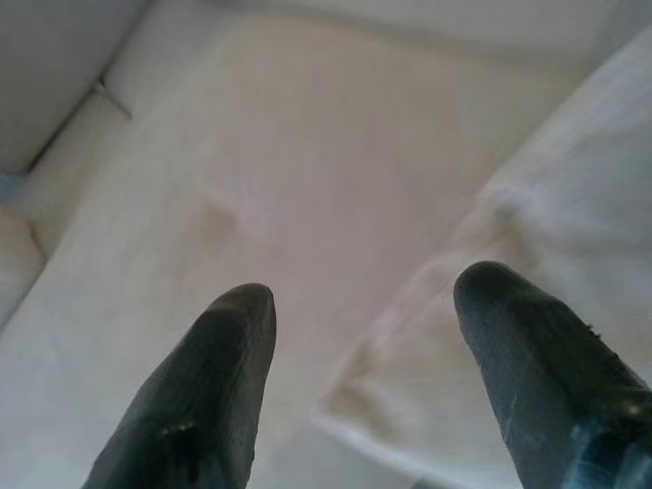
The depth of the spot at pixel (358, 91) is 44.7 cm.
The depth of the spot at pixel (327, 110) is 45.8 cm.
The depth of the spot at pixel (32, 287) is 68.5 cm.
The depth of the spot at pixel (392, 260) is 33.5 cm.
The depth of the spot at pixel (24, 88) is 87.4 cm.
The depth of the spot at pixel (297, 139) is 46.4 cm.
